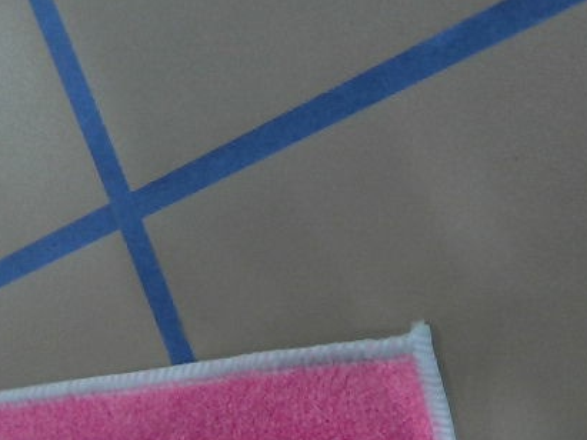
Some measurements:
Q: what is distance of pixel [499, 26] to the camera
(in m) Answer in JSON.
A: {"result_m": 0.178}
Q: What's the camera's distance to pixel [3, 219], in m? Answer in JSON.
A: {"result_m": 0.266}
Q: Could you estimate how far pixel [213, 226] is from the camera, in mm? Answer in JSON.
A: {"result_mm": 226}
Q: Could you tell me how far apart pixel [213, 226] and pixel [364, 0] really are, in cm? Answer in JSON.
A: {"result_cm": 8.9}
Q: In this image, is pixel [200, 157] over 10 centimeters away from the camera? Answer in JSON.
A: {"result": true}
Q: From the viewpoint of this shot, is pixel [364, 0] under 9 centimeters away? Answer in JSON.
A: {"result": false}
